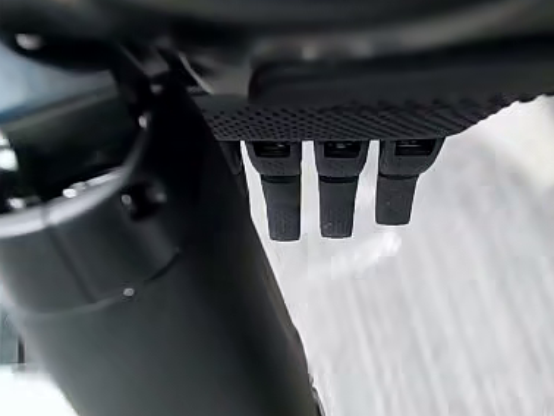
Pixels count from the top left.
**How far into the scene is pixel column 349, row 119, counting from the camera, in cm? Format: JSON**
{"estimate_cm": 7.8}

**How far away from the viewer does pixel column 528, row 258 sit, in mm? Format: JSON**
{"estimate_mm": 611}

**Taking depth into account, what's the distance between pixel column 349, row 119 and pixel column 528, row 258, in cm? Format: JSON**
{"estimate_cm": 64.6}

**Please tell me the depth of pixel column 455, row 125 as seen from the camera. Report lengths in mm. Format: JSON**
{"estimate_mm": 78}

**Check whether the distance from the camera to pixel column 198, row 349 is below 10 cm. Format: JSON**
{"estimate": true}

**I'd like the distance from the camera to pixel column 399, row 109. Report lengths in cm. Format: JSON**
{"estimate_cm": 7.3}

